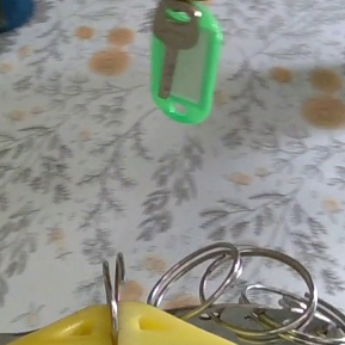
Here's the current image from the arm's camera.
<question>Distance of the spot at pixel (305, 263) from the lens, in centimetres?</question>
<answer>33.5</answer>
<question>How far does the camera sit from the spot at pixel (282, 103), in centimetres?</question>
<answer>42.4</answer>
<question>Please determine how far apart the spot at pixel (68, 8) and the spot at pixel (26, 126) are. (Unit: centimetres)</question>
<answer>17.5</answer>
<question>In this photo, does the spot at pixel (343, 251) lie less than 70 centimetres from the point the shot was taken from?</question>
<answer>Yes</answer>
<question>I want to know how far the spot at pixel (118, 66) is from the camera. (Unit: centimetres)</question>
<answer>44.8</answer>
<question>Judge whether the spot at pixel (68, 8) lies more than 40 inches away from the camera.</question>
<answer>No</answer>
